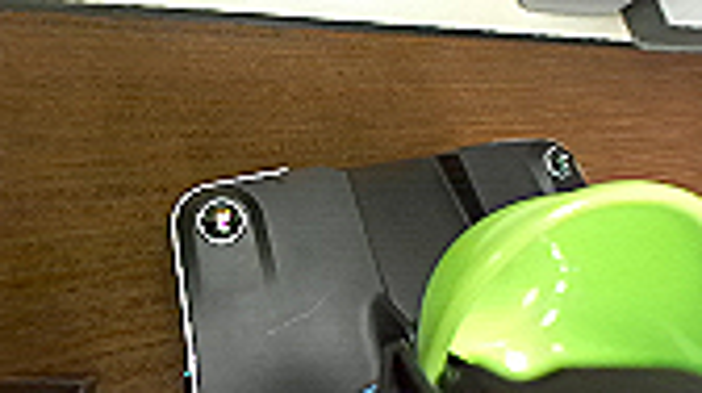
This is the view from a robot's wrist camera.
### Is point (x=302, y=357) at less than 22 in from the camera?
Yes

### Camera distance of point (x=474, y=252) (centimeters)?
14.3 cm

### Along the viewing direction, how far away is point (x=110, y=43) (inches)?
29.9 in

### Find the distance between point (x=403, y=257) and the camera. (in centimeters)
53.8 cm

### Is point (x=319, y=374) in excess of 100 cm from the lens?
No

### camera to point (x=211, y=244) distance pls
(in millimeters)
443 mm

